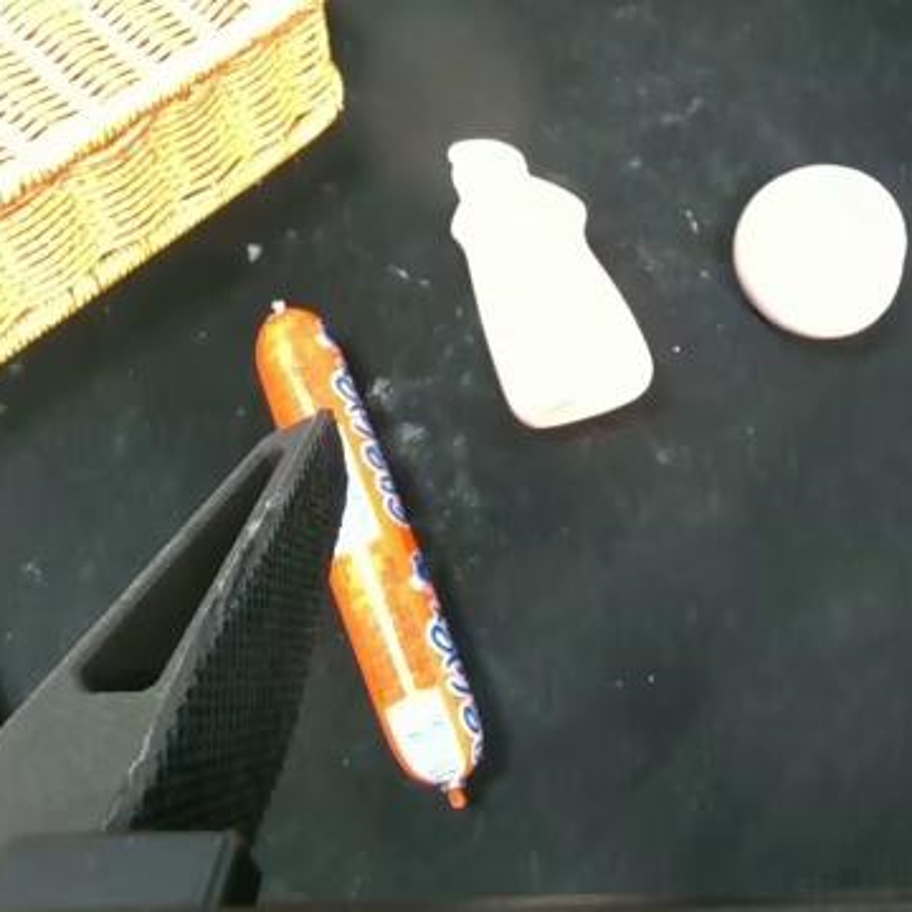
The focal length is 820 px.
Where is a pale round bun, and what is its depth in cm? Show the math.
Location: (822, 249)
Opposite edges: (819, 165), (819, 338)
Apparent size = 338 - 165 = 173 px
True size ≈ 6.8 cm
Distance = focal length · true size / apparent size = 820 · 6.8 / 173 = 32.2 cm
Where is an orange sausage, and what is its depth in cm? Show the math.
Location: (366, 571)
Opposite edges: (279, 303), (460, 806)
Apparent size = √((460 - 279)² + (806 - 303)²) = 535 px
True size ≈ 17.6 cm
Distance = focal length · true size / apparent size = 820 · 17.6 / 535 = 27.0 cm
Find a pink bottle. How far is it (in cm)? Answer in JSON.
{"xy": [543, 320], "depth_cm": 29.2}
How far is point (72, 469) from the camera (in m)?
0.274
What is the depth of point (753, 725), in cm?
27.9
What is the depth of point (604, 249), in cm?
33.6
